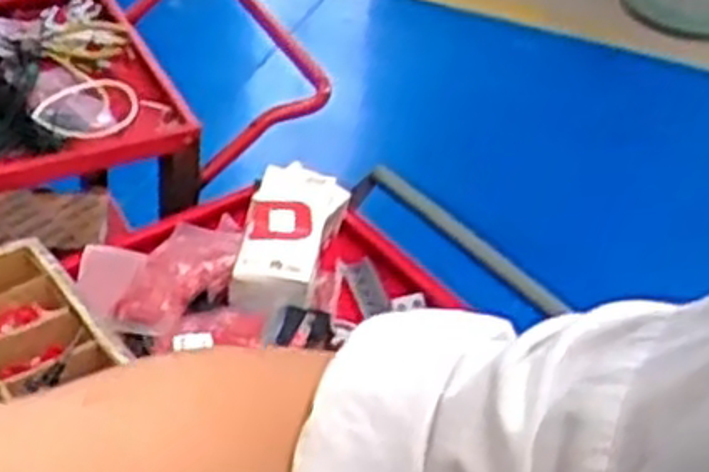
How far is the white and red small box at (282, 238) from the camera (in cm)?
131.5
